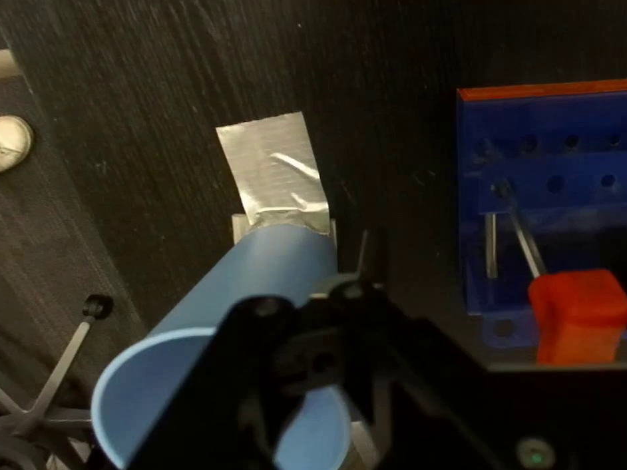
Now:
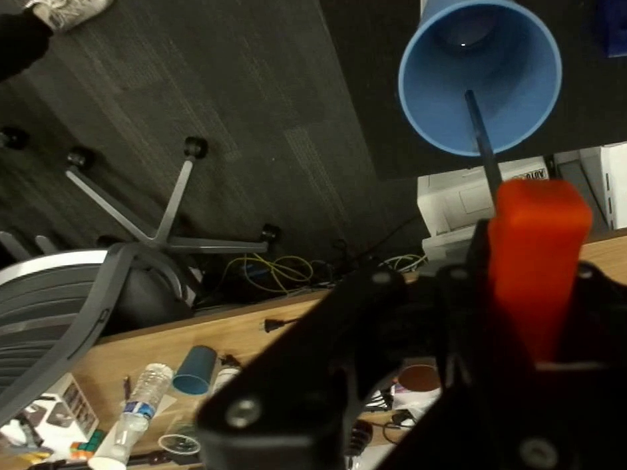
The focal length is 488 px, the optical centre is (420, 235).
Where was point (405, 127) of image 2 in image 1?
hidden
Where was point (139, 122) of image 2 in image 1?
[36, 278]
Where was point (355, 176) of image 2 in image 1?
hidden
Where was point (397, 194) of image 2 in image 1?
hidden
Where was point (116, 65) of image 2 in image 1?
[19, 219]
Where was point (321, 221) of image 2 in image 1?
hidden
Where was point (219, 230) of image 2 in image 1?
hidden
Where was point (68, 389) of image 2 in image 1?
out of view
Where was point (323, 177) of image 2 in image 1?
hidden
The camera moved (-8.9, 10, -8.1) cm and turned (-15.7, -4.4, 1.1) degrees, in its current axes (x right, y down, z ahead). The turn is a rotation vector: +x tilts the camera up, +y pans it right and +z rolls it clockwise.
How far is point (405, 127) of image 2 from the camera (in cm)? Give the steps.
Match in image 1: hidden, so can't triangulate
Depth ≈ 42.9 cm
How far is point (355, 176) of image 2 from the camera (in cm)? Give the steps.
Match in image 1: hidden, so can't triangulate
Depth ≈ 152.6 cm
